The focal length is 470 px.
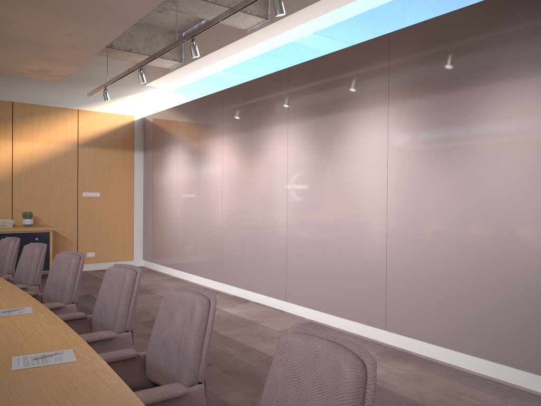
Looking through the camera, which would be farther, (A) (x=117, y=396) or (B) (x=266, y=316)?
(B) (x=266, y=316)

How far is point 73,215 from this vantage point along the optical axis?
874cm

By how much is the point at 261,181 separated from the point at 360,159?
1756mm

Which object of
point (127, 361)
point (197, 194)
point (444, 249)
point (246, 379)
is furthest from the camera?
point (197, 194)

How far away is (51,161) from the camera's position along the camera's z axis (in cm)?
850

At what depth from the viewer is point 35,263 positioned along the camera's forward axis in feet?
14.2

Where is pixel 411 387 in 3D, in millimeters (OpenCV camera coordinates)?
(1063, 1390, 3538)

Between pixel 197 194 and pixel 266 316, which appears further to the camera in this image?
pixel 197 194

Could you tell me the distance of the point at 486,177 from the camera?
149 inches

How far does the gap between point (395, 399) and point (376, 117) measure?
2.64 metres

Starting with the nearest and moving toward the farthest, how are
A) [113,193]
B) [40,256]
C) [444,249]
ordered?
[444,249], [40,256], [113,193]

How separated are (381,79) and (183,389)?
3665mm

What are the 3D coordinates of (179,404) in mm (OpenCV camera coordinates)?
(-381, 848, 1972)

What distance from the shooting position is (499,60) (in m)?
3.70

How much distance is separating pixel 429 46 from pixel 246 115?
2927mm

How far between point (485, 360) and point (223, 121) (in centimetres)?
478

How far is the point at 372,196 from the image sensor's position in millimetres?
4741

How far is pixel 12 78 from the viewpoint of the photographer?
8112 mm

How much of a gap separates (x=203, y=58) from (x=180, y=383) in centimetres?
648

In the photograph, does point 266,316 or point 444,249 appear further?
point 266,316

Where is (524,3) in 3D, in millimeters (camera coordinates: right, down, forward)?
(1925, -1508, 3552)

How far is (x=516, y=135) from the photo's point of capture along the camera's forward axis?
3599 mm

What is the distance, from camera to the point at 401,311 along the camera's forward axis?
4.45 m
